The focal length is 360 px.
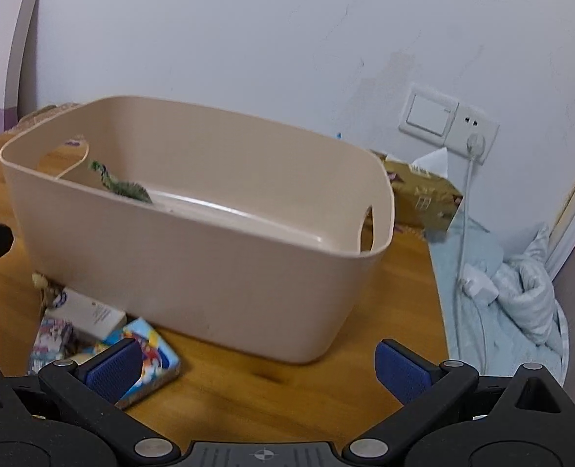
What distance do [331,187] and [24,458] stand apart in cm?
35.7

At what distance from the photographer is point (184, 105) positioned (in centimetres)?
36.1

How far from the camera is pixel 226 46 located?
0.57 metres

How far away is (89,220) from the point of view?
0.658 feet

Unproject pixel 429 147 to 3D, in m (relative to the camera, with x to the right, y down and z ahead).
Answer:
(0.253, -0.156, 0.605)

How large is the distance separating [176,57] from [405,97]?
0.41 meters

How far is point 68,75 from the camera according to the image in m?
0.64

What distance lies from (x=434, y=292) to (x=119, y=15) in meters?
0.71

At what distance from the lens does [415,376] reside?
0.336 ft

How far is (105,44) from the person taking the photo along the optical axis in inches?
23.40

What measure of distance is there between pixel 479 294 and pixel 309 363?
334 mm

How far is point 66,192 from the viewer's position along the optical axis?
191 mm

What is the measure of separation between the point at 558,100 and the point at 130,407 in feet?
2.50

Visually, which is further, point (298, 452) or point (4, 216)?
point (4, 216)

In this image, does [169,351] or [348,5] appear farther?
[348,5]

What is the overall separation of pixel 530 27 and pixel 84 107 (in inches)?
26.66

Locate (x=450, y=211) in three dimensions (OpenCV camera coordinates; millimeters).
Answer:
(234, -34, 486)

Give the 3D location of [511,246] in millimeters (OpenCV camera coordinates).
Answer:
(471, 19, 662)

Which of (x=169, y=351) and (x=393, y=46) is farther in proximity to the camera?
(x=393, y=46)

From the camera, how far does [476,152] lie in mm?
564

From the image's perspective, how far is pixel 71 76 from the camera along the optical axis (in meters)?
0.64

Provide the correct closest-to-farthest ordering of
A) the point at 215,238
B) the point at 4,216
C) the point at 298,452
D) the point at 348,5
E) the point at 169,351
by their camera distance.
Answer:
the point at 298,452
the point at 215,238
the point at 169,351
the point at 4,216
the point at 348,5

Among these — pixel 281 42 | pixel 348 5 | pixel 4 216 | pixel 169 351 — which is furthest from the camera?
pixel 281 42
